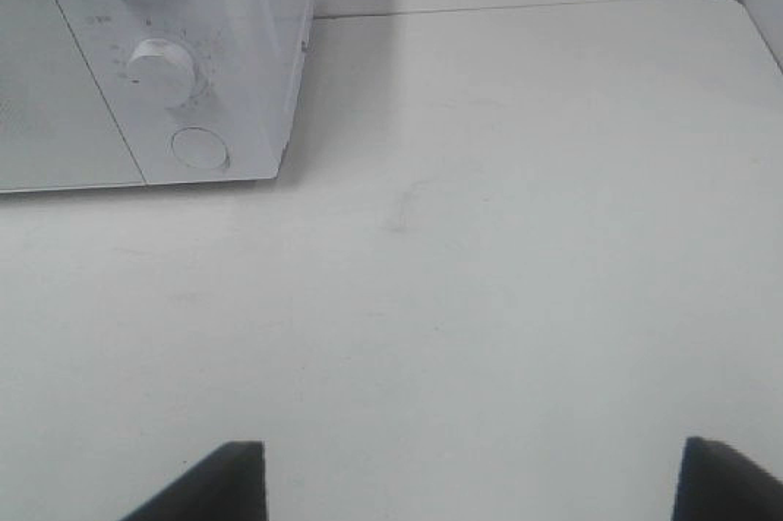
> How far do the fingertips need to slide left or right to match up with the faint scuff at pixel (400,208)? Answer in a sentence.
Relative to the jaws, the side-to-side position of the faint scuff at pixel (400,208) is 40 mm left.
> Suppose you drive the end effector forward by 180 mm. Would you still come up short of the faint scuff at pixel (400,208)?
yep
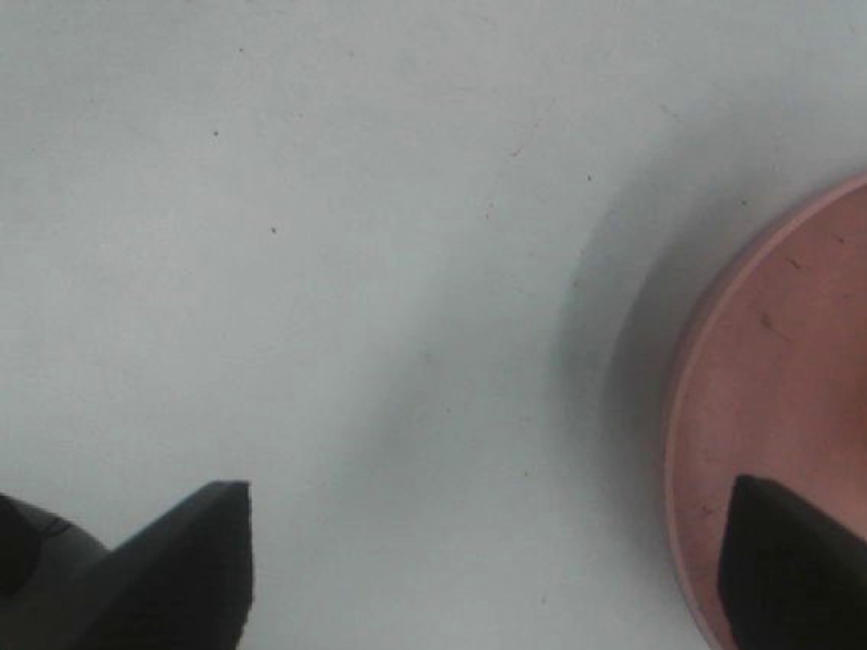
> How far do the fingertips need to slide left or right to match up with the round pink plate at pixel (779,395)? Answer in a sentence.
Relative to the jaws, the side-to-side position of the round pink plate at pixel (779,395) is 105 mm right.
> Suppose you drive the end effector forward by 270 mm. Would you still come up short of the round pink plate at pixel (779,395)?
nope
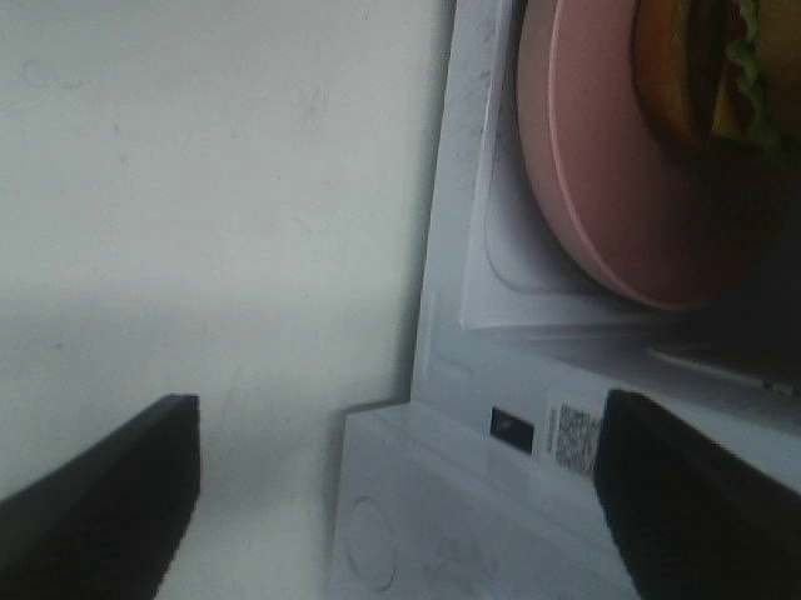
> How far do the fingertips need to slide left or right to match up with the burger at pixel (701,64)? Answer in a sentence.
Relative to the jaws, the side-to-side position of the burger at pixel (701,64) is 131 mm right.
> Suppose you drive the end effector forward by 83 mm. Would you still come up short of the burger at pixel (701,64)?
yep
